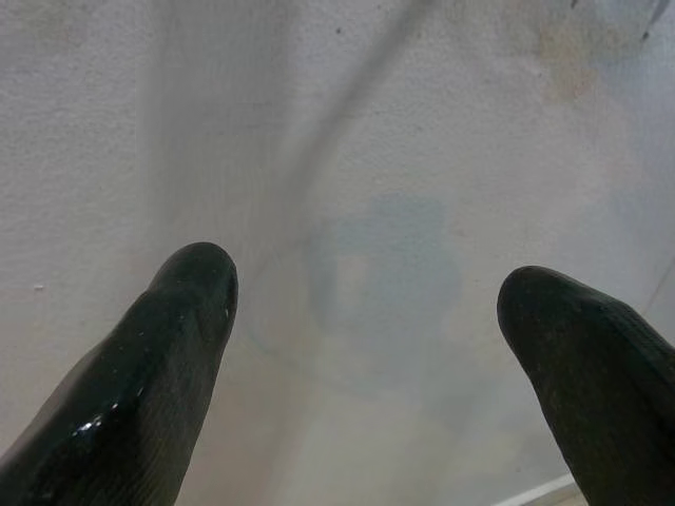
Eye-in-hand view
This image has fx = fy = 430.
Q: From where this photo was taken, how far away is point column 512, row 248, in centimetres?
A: I'd estimate 34.3 cm.
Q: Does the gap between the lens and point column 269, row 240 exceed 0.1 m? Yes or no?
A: yes
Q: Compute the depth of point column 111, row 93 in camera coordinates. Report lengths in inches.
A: Approximately 7.6 in.
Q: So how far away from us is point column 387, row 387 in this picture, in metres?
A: Looks like 0.404 m.
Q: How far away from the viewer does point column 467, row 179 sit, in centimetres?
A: It's roughly 28.8 cm from the lens.
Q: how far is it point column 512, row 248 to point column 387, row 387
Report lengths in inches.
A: Somewhere around 6.8 in.
